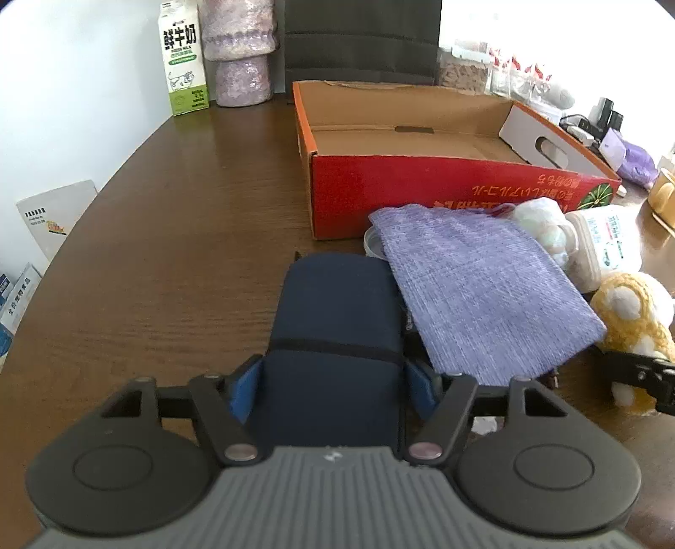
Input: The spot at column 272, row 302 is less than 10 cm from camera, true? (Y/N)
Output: N.
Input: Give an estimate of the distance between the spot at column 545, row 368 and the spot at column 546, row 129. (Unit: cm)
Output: 32.9
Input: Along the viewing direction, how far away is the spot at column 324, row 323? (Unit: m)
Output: 0.150
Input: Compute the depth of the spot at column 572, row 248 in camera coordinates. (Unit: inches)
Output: 6.6
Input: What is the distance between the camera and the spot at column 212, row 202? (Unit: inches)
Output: 10.9
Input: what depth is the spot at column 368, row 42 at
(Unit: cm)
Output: 40.3
